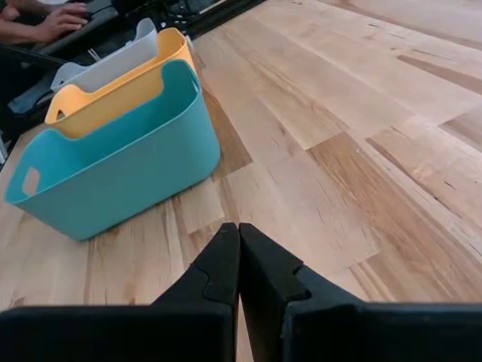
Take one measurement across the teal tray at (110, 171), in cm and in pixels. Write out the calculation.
Physical size ≈ 17.7 cm
Edge pixels: (24, 209), (206, 109)
Apparent size = √((206 − 24)² + (209 − 109)²) = 208 px
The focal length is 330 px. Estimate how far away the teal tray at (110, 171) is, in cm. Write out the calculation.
Depth = focal length × physical size / apparent size = 330 × 17.7 / 208 = 28.1 cm
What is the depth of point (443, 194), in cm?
20.8
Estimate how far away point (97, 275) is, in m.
0.287
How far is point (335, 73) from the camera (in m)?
0.356
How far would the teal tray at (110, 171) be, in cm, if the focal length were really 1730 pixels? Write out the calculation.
Depth = focal length × physical size / apparent size = 1730 × 17.7 / 208 = 147.2 cm
